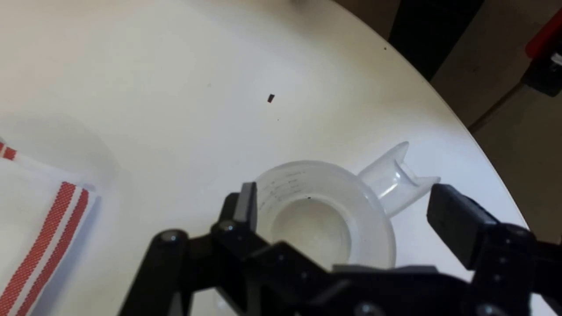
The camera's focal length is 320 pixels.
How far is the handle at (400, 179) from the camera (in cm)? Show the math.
True size ≈ 4.0 cm
Edges: (382, 155), (416, 200)
Size in the image = sqrt((416 - 382)^2 + (200 - 155)^2) = 56 px
Distance = focal length * true size / size in the image = 320 * 4.0 / 56 = 22.9 cm
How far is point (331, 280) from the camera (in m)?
0.09
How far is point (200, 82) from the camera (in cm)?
28.8
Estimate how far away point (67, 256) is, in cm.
27.2
